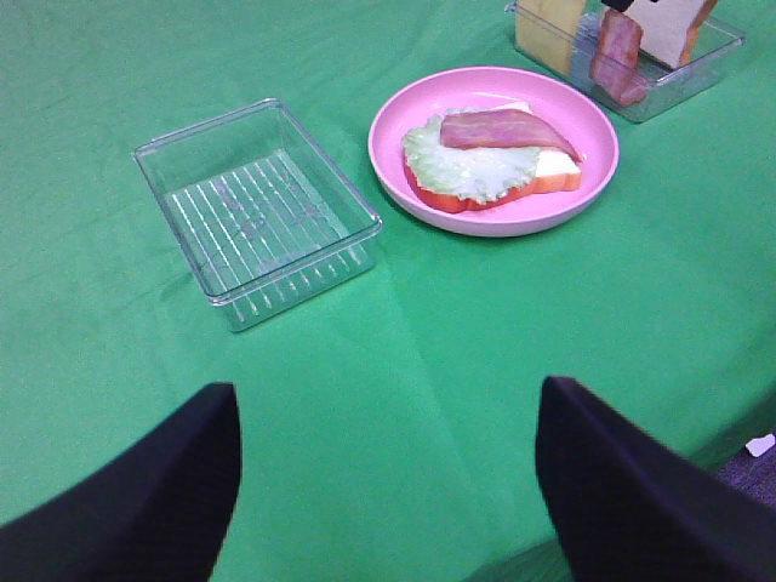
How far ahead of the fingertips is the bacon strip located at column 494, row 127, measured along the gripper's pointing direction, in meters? 0.426 m more.
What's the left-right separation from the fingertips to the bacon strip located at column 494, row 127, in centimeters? I'd say 10.0 cm right.
